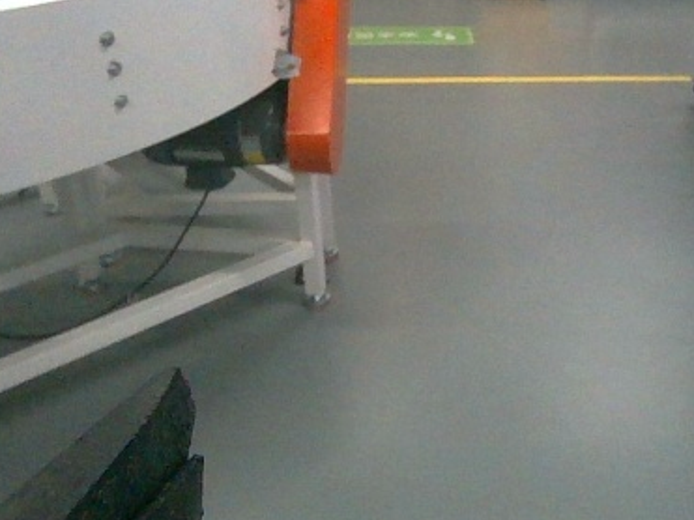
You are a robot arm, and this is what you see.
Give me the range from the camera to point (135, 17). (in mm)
Depth: 1081 millimetres.
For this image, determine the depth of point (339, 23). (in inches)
Roughly 54.9 inches from the viewpoint.
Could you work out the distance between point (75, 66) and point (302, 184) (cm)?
roughly 64.7 centimetres
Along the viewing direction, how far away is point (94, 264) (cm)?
It's about 189.7 centimetres away.
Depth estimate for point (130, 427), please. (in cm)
Somewhere near 8.8 centimetres.
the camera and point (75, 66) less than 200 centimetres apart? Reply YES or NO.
YES.
